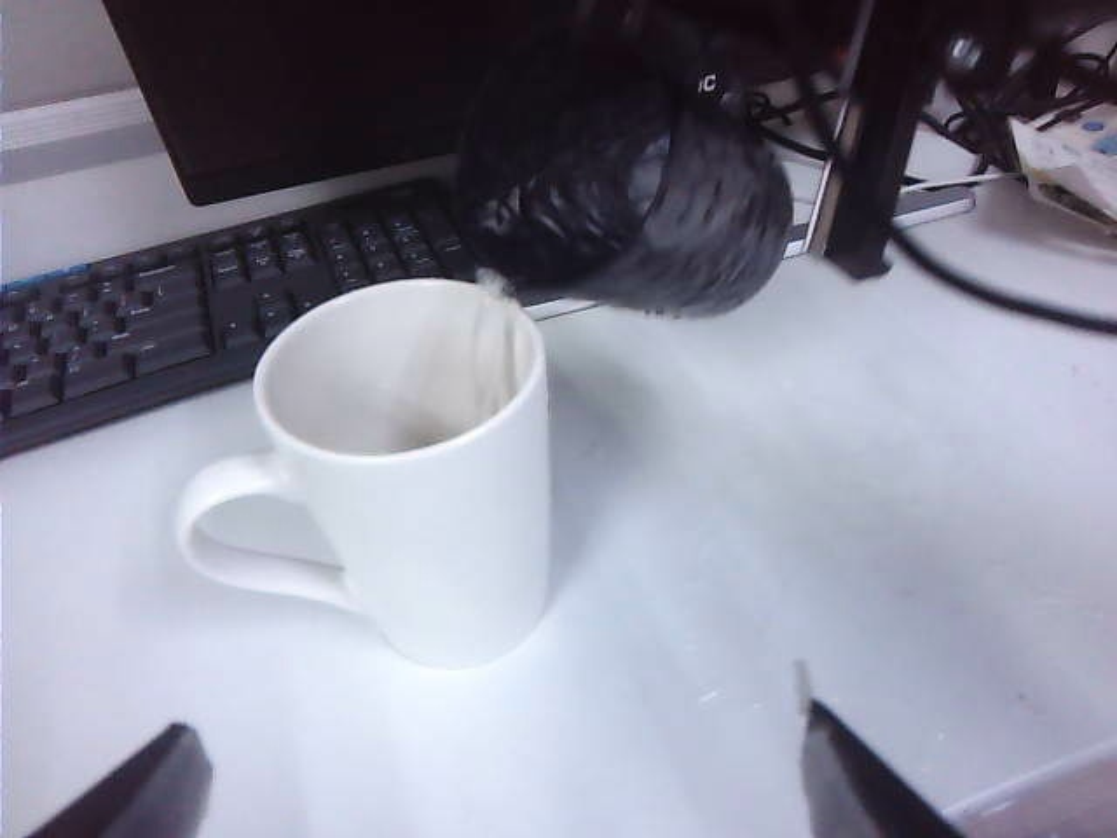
[request] Is the right half of the image free of the part of the keyboard at (110, 339)?
1. no
2. yes
[reply] 2
[request] If a spotlight crossed the photo starting at the left edge, would it light the keyboard at (110, 339) before or after lighting the centre?
1. before
2. after
[reply] 1
